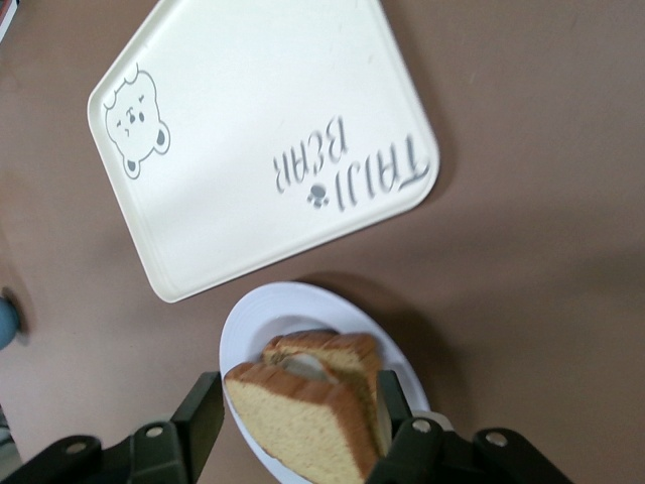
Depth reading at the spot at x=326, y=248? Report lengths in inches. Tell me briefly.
About 13.1 inches.
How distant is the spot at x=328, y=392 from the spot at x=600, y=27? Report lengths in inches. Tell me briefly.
Roughly 10.4 inches in a straight line.
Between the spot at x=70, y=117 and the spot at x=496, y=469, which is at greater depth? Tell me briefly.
The spot at x=70, y=117.
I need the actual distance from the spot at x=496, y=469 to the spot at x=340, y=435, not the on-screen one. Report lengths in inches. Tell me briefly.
Best guess: 7.2 inches.
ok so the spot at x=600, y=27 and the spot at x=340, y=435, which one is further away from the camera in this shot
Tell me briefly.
The spot at x=340, y=435 is further away.
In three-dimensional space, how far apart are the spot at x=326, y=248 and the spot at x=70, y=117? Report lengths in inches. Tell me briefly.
I get 16.9 inches.
